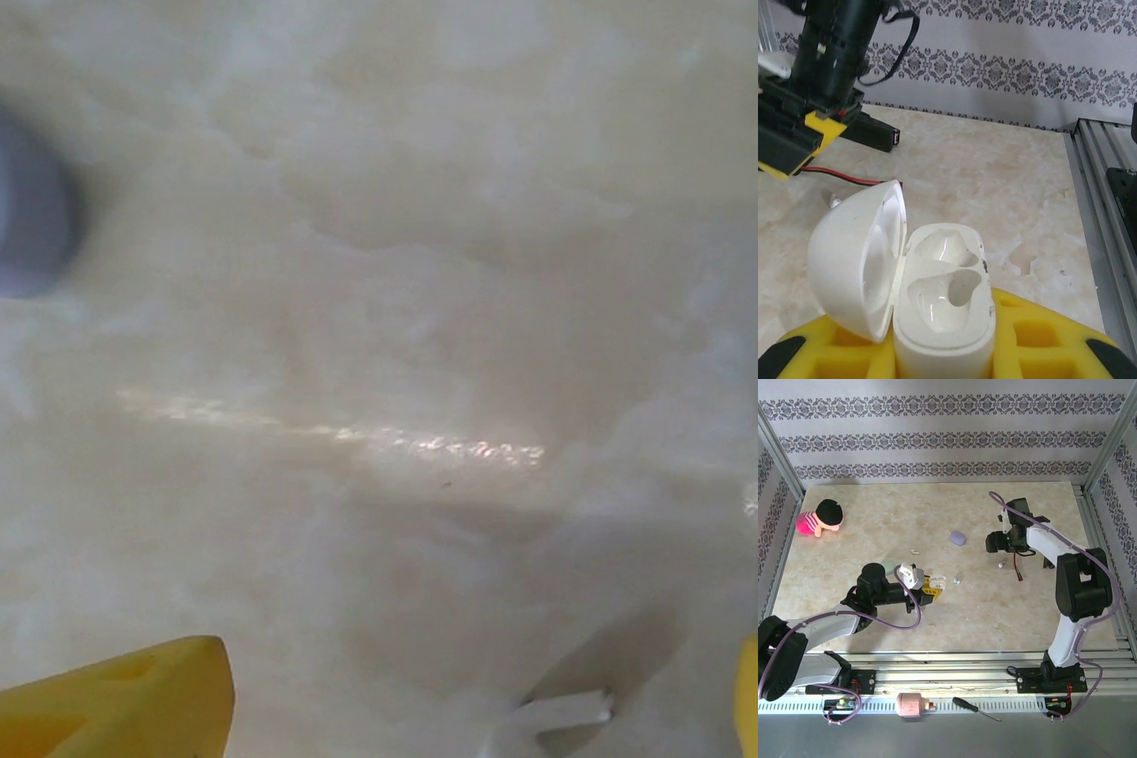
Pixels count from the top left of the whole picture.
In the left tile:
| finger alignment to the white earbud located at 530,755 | Right: 1 centimeter, down: 6 centimeters. |
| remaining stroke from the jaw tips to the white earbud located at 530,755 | 3 centimeters. |
